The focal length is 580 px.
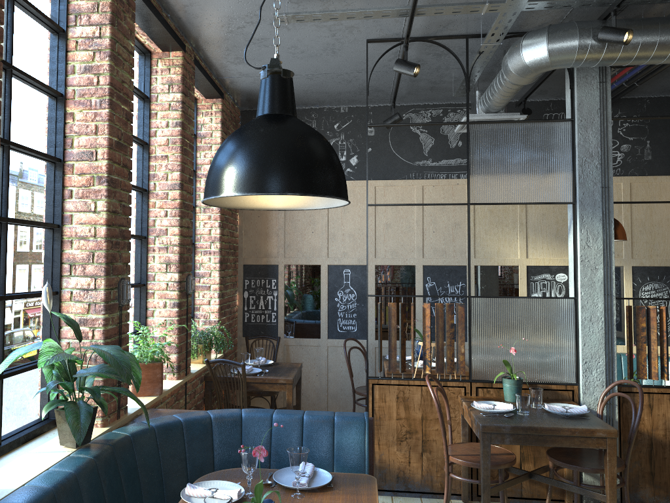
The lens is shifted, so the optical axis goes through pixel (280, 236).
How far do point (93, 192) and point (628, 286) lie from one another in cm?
513

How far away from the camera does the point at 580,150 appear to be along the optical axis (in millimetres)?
4017

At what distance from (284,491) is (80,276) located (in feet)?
4.80

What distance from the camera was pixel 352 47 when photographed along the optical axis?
445cm

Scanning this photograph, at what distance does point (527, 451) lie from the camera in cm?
401

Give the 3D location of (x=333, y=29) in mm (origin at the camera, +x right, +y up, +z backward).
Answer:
(375, 1477, -4109)

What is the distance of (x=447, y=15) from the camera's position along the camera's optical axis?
3878 mm

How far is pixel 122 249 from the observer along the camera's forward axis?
3142 mm

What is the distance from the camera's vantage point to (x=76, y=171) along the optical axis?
118 inches

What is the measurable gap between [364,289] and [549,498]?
265 cm

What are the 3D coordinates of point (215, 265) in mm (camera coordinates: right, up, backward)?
(-600, -269, -5358)

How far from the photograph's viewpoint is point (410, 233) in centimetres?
592

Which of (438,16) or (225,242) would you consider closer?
(438,16)

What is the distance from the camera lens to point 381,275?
5.93 m

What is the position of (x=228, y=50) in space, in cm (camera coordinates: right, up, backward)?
(-41, 146, -453)

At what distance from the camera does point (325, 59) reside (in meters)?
4.73

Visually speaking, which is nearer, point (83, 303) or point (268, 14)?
point (83, 303)

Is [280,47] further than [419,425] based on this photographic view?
Yes

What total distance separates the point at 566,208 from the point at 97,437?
4.91 meters

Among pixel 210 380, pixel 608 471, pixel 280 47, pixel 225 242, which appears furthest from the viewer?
pixel 225 242

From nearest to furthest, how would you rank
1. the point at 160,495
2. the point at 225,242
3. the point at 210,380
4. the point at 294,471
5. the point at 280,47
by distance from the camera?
the point at 294,471
the point at 160,495
the point at 280,47
the point at 210,380
the point at 225,242

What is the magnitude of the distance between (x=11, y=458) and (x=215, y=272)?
3.02 m

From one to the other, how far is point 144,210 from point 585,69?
3278 mm
